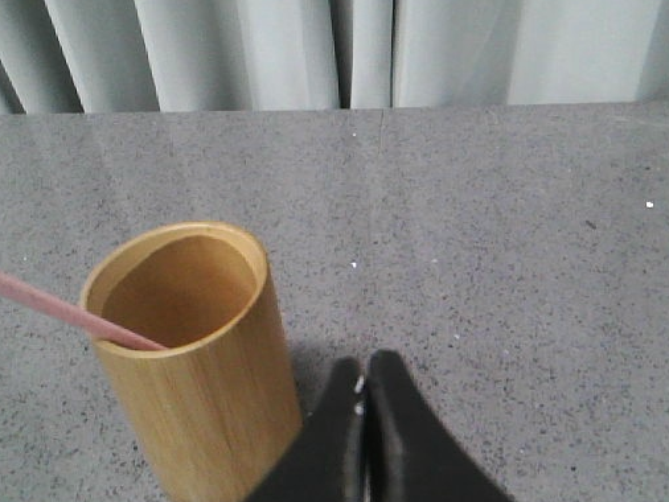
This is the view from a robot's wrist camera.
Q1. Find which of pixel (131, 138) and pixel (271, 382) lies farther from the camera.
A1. Pixel (131, 138).

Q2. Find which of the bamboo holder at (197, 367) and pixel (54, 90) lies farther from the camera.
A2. Pixel (54, 90).

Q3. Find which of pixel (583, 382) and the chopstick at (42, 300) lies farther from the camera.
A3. Pixel (583, 382).

